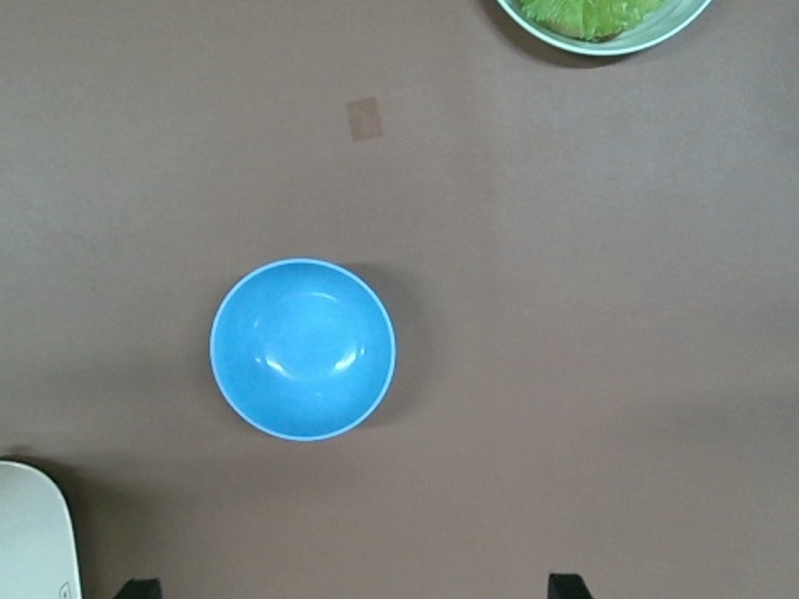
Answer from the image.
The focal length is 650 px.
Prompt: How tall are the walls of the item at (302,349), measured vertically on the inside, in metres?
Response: 0.040

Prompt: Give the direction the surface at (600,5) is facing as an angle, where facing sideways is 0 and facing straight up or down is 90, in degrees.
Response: 74

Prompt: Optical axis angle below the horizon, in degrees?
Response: 85

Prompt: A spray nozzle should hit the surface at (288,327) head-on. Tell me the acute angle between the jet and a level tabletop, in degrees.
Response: 87

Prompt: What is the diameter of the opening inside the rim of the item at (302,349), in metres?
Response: 0.125

